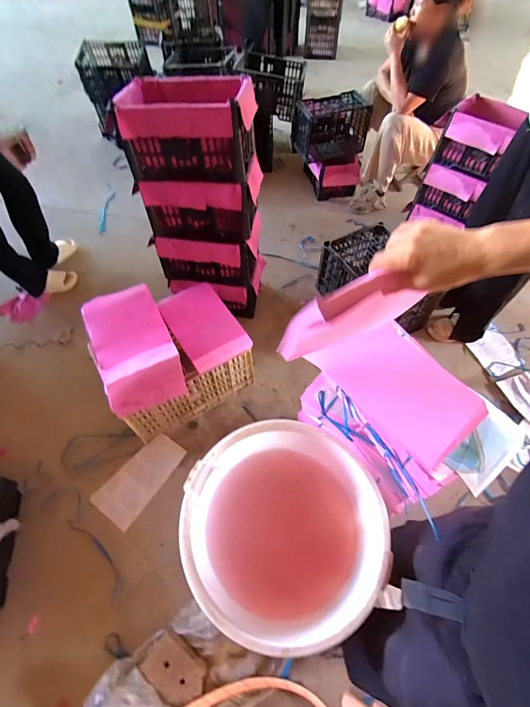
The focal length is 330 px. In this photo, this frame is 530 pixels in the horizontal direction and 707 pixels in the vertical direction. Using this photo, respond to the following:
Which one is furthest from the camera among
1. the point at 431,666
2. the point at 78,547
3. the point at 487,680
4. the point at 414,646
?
the point at 78,547

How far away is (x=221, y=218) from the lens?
122.8 cm

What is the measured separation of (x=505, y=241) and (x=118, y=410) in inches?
40.09

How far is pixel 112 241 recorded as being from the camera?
77.47 inches

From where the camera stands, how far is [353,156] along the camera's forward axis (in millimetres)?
2073

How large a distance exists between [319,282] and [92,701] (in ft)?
5.693

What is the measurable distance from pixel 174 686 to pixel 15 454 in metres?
0.946

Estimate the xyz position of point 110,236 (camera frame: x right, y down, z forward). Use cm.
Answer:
(-93.8, -71.2, 198.2)

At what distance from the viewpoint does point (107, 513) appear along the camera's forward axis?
1197mm

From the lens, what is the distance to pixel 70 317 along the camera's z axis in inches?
66.63

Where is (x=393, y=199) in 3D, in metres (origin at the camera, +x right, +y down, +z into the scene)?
(0.885, -1.065, 2.250)

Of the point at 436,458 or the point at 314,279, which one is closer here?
the point at 436,458

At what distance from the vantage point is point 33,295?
171.2 centimetres

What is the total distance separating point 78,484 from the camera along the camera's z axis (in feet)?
4.033

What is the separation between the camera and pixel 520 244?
338 millimetres

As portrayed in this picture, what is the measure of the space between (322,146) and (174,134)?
1418 mm

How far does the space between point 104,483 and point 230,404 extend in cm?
56.3

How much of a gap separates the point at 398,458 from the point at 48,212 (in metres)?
2.332

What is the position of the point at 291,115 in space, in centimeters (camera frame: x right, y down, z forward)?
(15.9, -143.8, 197.2)

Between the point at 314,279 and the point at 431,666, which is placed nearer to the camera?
the point at 431,666

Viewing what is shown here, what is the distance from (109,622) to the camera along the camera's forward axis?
3.411ft

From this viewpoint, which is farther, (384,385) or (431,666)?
(384,385)

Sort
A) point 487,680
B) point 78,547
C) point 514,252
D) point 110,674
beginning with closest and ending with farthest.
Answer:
point 487,680
point 514,252
point 110,674
point 78,547
